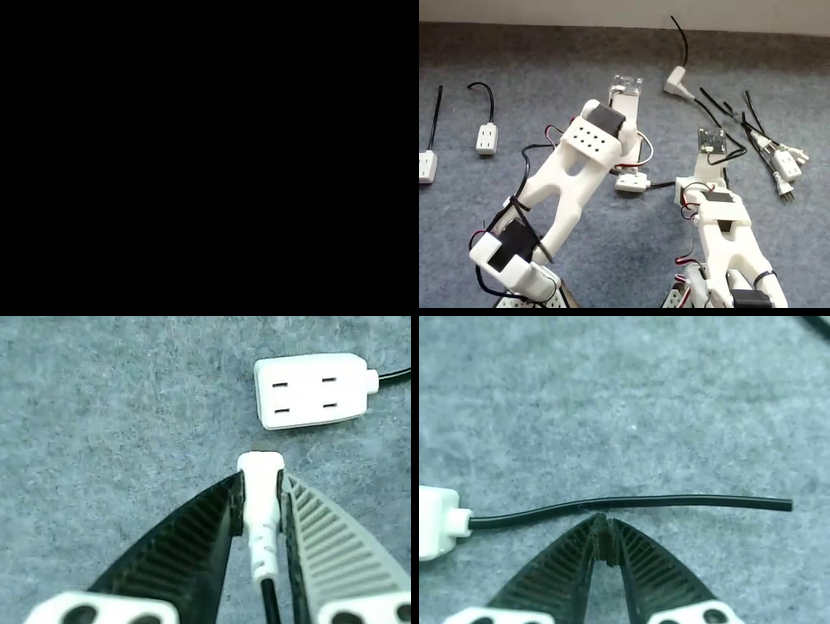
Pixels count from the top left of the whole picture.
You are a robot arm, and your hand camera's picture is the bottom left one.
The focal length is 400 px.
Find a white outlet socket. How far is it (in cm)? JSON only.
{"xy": [311, 390], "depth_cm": 18.1}
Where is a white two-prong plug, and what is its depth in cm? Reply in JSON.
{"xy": [259, 484], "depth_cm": 13.6}
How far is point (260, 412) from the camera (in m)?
0.186
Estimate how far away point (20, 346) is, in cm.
19.0
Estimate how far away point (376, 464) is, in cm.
21.5
